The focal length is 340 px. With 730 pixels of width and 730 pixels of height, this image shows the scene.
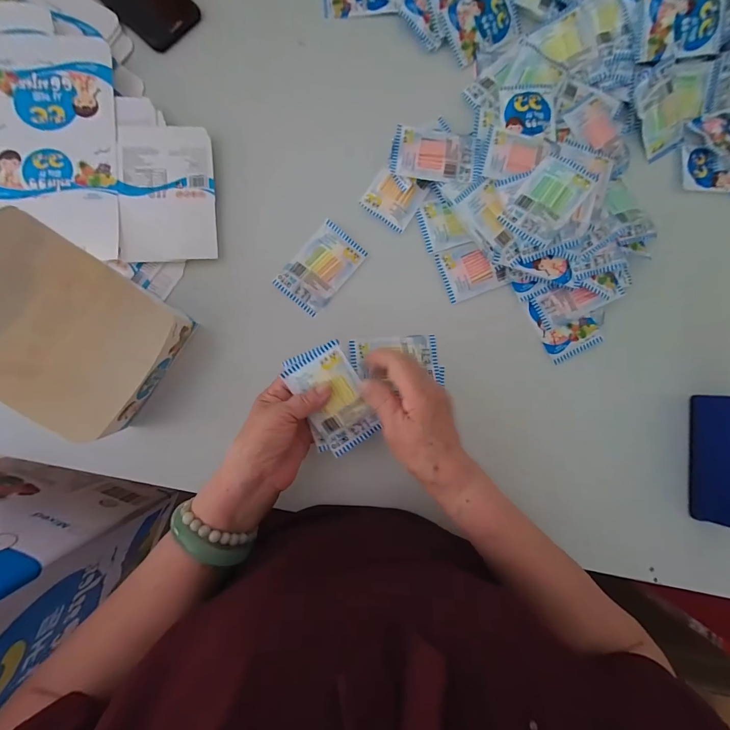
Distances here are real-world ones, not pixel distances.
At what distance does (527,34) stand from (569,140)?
161 mm

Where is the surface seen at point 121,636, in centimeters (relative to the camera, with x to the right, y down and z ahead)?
(-18.3, 20.4, 25.8)

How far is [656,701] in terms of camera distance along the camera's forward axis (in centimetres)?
21.6

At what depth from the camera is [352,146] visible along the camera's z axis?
17.61 inches

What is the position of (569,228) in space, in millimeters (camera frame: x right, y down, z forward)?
(232, -155, 391)

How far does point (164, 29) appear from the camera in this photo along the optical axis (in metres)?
0.418

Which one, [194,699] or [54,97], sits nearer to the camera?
[194,699]

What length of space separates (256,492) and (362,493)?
134 mm

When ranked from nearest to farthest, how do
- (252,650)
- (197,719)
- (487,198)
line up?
1. (197,719)
2. (252,650)
3. (487,198)

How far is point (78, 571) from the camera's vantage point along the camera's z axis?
407mm

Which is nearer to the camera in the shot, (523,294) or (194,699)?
(194,699)

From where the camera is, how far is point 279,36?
0.421m

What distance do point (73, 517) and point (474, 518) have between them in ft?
1.572

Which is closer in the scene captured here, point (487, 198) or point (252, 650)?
point (252, 650)

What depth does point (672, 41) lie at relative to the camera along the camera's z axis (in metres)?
0.413

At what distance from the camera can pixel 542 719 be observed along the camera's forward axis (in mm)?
184

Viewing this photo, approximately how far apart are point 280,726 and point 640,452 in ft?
1.515

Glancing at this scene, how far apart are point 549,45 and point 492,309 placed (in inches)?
13.43

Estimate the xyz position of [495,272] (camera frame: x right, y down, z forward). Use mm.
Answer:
(159, -113, 421)

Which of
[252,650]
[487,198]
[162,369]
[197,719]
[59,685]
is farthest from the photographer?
[487,198]

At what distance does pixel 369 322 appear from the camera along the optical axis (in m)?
0.472

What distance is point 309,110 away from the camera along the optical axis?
1.410 feet

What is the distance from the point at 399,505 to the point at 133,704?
0.262 metres
